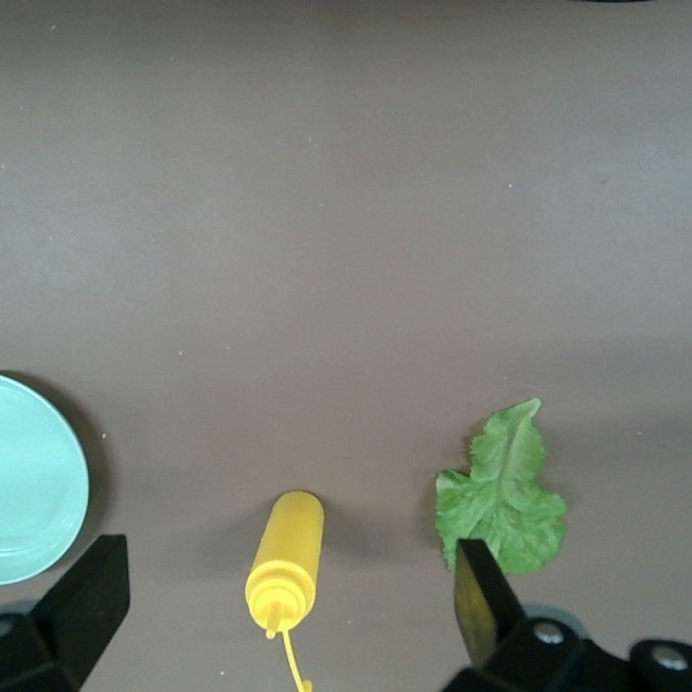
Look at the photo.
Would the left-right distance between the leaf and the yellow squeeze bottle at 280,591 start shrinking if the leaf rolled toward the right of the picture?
no
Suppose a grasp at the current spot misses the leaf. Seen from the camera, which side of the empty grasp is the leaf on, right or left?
right
